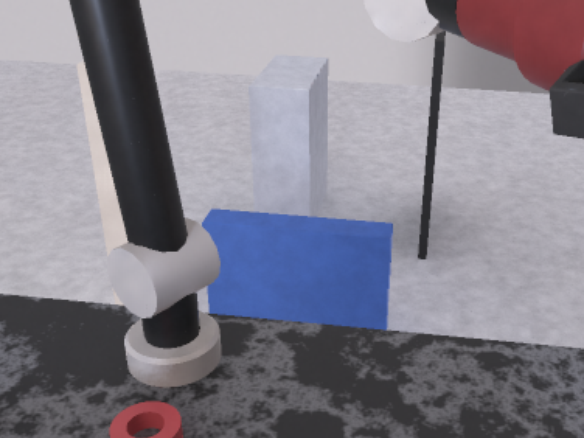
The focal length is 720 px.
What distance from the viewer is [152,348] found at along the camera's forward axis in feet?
2.283

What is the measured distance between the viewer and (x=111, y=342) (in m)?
0.764

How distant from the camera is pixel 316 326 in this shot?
30.64 inches

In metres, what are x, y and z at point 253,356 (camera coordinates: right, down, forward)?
(-0.038, 0.141, 0.736)

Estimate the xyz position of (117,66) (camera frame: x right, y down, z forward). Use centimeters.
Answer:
(-13.8, -12.2, 59.0)

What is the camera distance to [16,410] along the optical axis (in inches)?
26.64

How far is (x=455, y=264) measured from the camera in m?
2.684

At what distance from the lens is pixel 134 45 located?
59.2 cm

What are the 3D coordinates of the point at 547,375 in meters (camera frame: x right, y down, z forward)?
(0.256, 0.156, 0.696)

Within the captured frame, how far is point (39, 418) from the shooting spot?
0.666 metres

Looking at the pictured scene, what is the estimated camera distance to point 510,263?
2686 millimetres

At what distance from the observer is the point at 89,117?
1.795m
